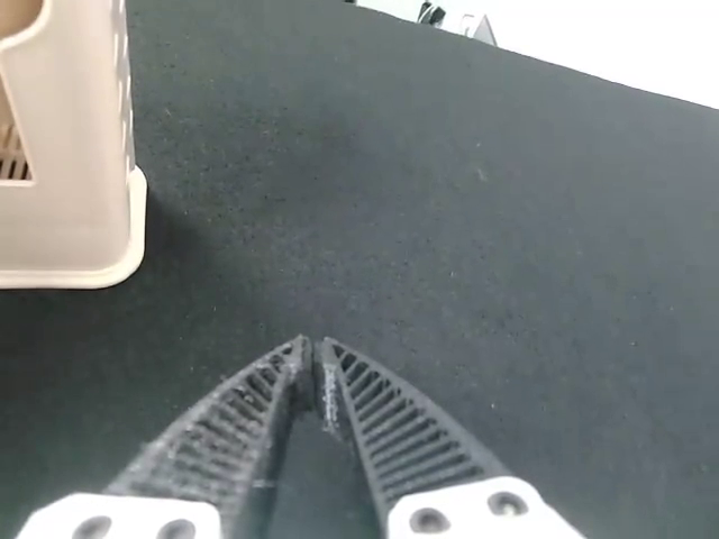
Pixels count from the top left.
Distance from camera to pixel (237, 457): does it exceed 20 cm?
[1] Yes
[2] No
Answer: 2
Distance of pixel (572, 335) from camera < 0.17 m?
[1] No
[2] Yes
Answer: 1
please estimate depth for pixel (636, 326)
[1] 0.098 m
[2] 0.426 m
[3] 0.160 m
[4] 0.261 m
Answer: 4
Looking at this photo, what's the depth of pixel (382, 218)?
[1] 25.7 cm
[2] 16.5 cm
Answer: 1
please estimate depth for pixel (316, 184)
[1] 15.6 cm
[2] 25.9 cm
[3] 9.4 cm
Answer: 2
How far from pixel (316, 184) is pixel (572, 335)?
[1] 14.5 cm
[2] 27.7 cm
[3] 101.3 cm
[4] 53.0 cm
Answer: 1
